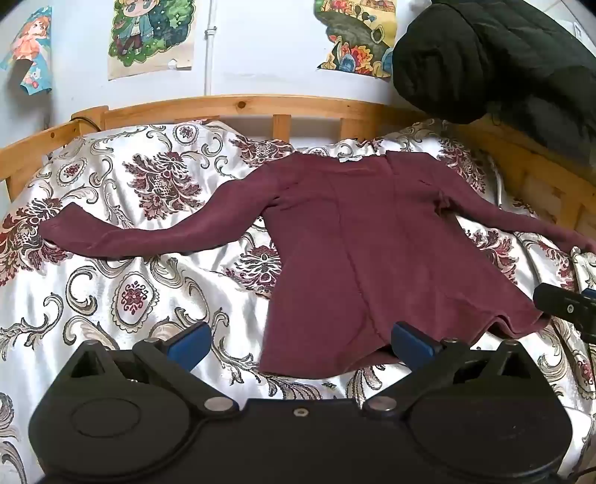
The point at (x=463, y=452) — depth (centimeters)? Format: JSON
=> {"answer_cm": 3.7}
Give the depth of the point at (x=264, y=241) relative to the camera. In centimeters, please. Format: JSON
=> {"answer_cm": 42.9}
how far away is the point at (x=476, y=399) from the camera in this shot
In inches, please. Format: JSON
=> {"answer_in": 2.0}
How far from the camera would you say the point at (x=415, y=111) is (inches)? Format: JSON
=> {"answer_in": 28.2}
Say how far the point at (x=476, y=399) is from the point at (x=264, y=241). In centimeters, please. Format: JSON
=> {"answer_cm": 39.5}
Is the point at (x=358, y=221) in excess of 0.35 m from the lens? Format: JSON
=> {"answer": true}
